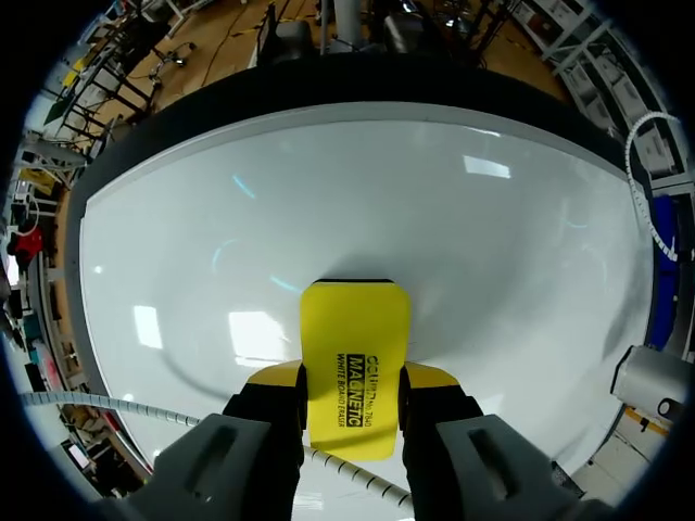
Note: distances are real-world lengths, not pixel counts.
Going straight from the point at <496, 138> to the point at <455, 344> covers 143 millimeters.
Measured from the camera, the yellow eraser at <356, 365> is 92 millimeters away.
The real-world distance between the point at <186, 388> and the yellow eraser at <356, 365> is approximately 154 millimeters.
In the real scene, the point at <411, 112> and the point at <384, 123> are separated by 21 millimeters, point to point.
Measured in 3D, the distance from the point at <206, 355> to the point at <517, 199> is 239 millimeters.
The distance from the camera to the point at <517, 199> comes out to 120 millimeters.
Relative to the camera, the point at <206, 355> sits at a depth of 128 millimeters.
